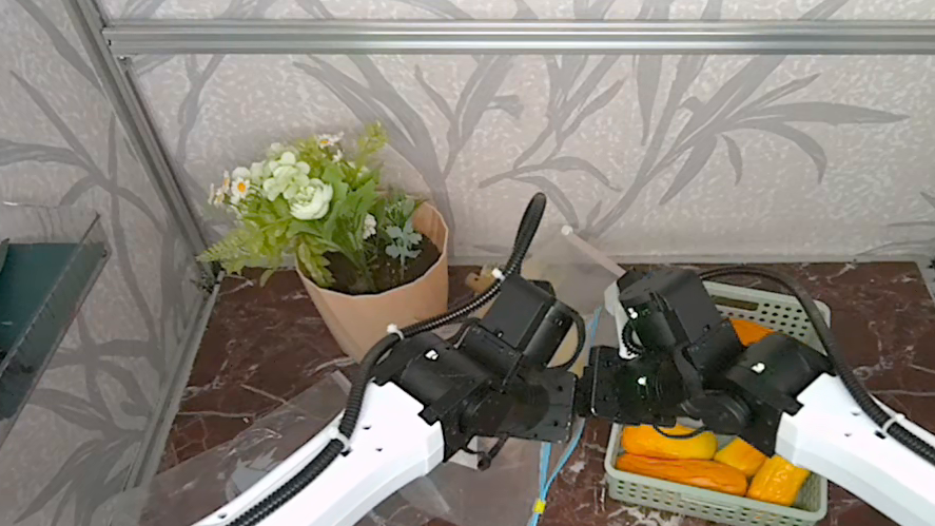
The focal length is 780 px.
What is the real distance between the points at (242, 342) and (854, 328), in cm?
90.5
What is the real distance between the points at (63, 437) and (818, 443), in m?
0.85
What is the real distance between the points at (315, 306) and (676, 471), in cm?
50.2
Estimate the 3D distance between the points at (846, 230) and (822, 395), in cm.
77.1
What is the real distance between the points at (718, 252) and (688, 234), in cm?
7.0
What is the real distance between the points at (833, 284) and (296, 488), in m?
0.97
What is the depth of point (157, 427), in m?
1.10
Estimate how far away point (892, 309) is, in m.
1.17
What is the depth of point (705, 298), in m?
0.61
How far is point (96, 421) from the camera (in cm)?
99.1
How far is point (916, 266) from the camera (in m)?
1.24
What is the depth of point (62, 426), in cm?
92.0
